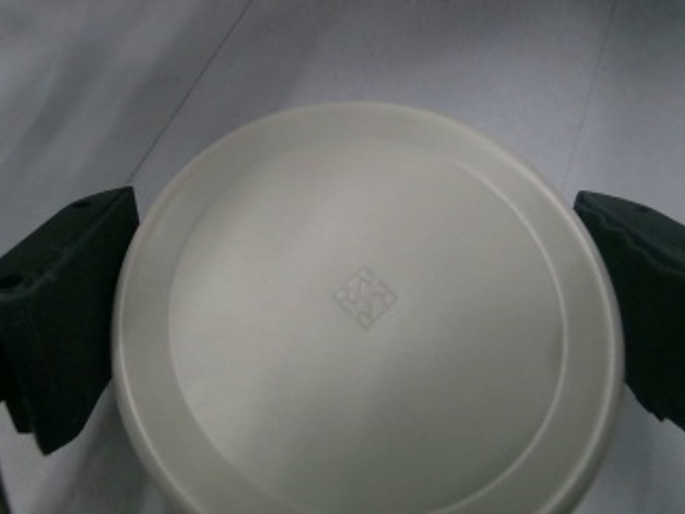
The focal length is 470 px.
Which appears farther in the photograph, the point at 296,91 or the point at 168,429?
the point at 296,91

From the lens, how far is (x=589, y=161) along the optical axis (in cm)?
11.3

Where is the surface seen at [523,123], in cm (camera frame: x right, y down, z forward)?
(4.4, -3.3, 11.5)

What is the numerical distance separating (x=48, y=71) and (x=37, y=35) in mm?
13

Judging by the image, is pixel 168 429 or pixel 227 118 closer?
pixel 168 429

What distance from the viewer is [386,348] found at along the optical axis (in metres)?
0.074

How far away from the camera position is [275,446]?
7.1cm

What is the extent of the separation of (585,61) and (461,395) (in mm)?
100

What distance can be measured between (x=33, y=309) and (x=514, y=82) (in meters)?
0.116

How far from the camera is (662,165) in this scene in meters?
0.114

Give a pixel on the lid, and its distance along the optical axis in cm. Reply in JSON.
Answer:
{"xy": [362, 311], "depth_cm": 7.8}

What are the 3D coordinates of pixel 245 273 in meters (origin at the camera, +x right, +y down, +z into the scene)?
(-0.017, 0.003, 0.081)

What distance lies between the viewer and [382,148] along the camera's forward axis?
0.290ft

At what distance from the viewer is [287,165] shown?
87 millimetres

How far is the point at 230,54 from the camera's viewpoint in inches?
4.61

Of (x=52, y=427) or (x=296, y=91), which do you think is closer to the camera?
(x=52, y=427)

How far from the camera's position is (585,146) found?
0.114 metres

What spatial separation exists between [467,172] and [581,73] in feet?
0.199
